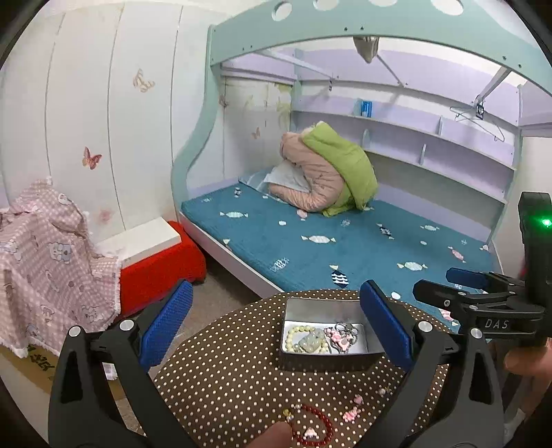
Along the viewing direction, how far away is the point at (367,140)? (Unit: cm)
Roughly 139 cm

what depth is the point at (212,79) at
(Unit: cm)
Roughly 111 cm

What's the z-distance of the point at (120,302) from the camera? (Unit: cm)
Roughly 84 cm

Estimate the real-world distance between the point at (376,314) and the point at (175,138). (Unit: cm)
Roughly 138 cm

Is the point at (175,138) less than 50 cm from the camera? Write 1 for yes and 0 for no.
0

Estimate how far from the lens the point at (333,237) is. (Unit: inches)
Roughly 43 in

